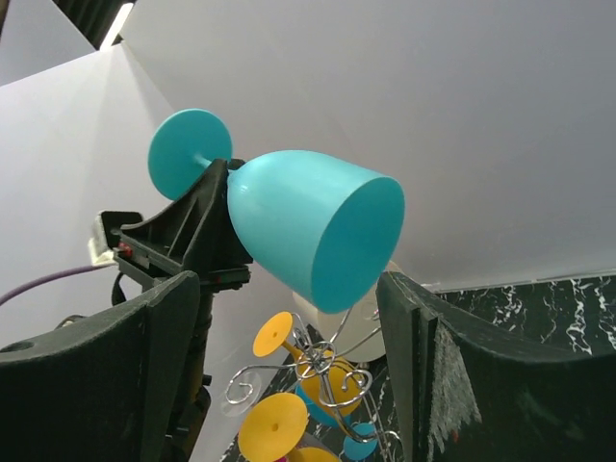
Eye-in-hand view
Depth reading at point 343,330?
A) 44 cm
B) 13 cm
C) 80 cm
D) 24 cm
C)
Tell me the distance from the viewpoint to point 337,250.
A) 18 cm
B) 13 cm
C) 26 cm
A)
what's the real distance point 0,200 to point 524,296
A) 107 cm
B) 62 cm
A)
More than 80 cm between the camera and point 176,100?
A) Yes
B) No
A)
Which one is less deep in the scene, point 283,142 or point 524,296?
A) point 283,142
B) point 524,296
B)
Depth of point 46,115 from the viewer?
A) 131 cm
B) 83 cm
B)
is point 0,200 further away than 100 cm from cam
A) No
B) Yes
A)
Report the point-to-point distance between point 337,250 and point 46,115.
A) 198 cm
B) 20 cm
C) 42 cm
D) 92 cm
D)
